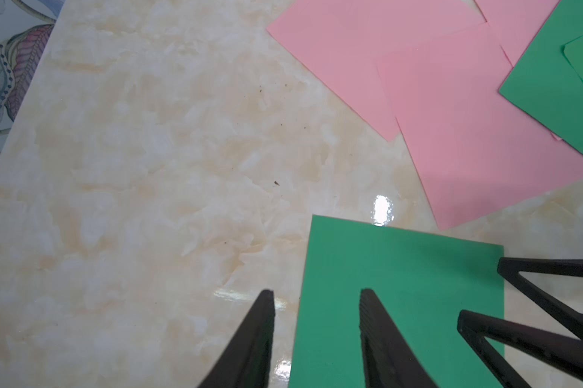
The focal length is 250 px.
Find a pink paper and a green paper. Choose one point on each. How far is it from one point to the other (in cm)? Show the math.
Pink paper: at (375, 6), depth ≈ 30.1 cm
Green paper: at (430, 275), depth ≈ 23.7 cm
Offset across the image ≈ 27.8 cm
Depth offset = 30.1 - 23.7 = 6.4 cm
Distance = sqrt(offset across the image^2 + depth offset^2) = sqrt(27.8^2 + 6.4^2) = 28.5 cm
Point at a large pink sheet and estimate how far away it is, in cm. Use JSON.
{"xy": [517, 3], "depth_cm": 30.4}
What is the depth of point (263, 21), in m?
0.296
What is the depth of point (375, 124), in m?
0.270
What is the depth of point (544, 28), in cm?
29.5
